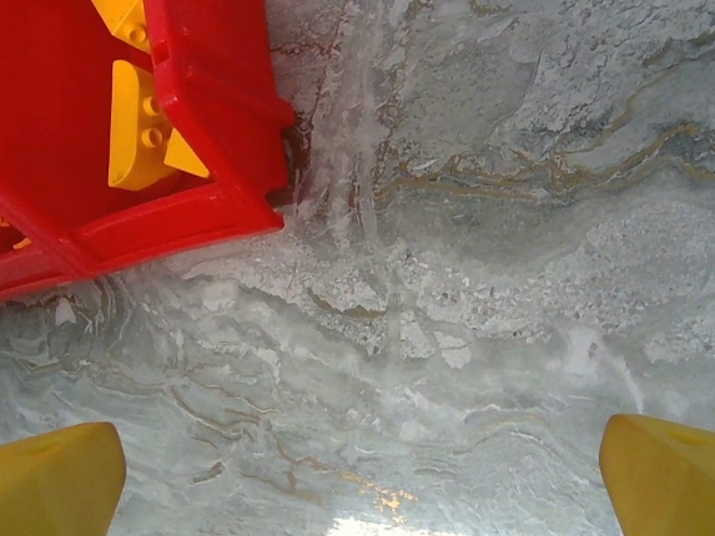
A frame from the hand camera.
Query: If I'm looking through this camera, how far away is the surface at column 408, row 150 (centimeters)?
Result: 20.4 cm
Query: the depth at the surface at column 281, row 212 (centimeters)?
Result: 23.4 cm
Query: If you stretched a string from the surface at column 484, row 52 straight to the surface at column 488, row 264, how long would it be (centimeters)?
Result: 8.4 cm
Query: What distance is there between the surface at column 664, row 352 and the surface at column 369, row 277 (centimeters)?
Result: 11.1 cm
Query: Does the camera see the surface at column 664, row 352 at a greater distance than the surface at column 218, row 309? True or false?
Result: False
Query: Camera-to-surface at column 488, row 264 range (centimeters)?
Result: 18.8 cm
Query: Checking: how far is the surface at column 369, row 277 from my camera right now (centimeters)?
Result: 21.1 cm
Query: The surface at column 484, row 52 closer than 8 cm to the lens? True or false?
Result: False
